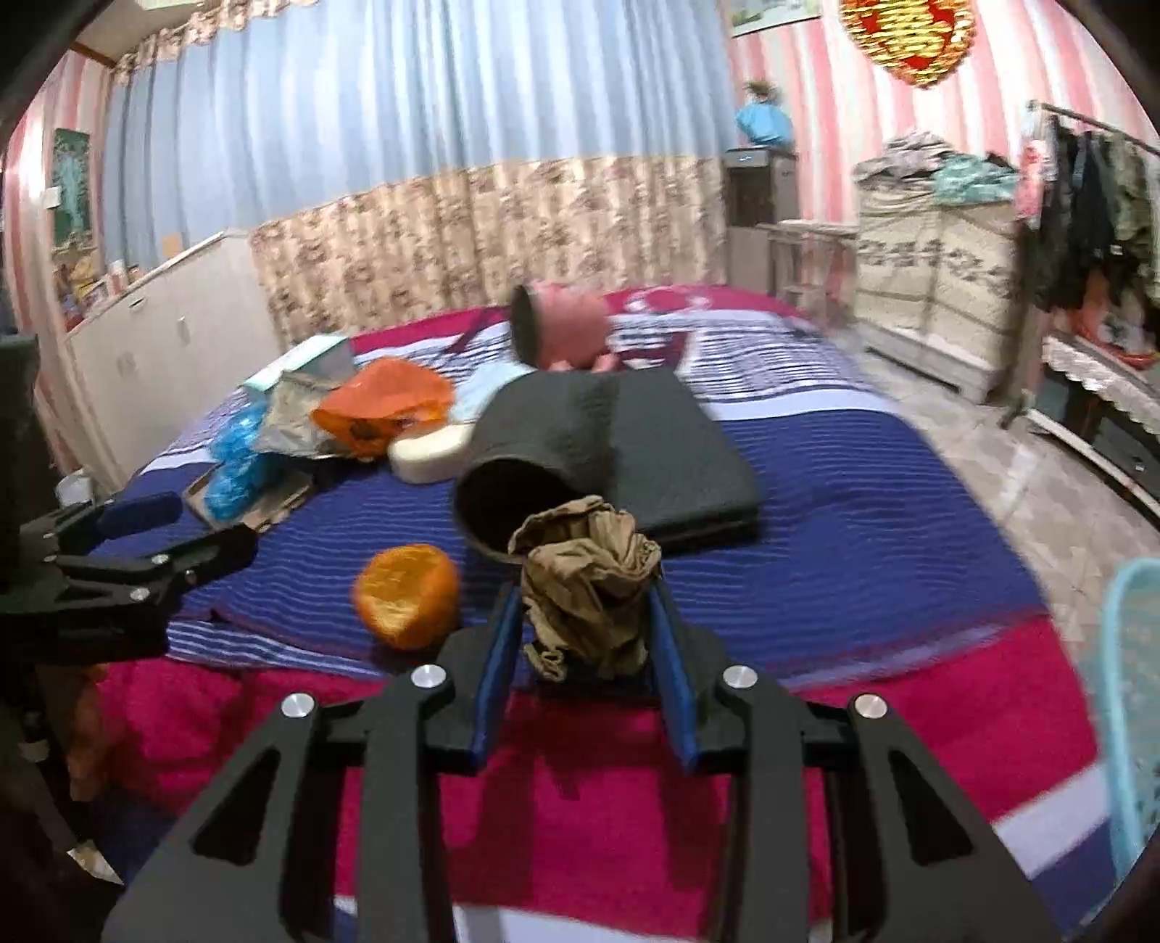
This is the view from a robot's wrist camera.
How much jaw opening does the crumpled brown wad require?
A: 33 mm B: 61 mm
A
